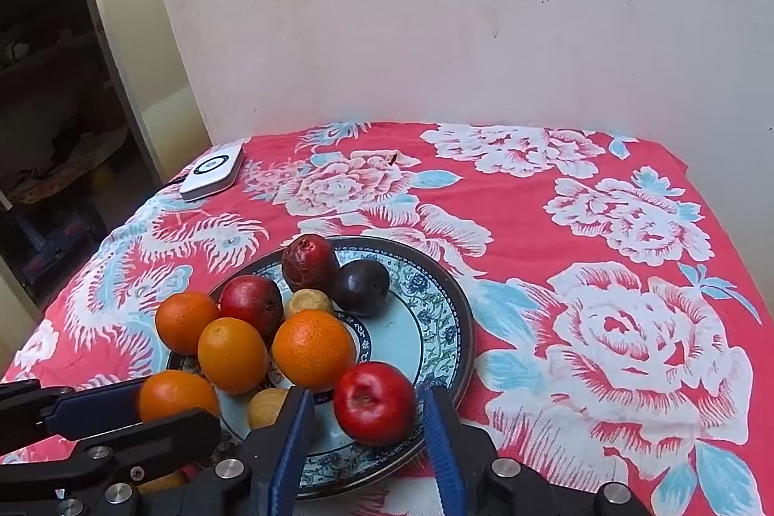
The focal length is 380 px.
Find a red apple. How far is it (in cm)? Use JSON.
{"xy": [374, 403], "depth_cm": 12.1}
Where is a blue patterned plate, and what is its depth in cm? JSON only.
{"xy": [432, 292], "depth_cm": 18.2}
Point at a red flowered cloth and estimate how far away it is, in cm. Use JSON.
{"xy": [617, 329], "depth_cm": 15.6}
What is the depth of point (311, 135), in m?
0.399
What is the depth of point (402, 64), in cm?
33.0
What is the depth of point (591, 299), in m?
0.172
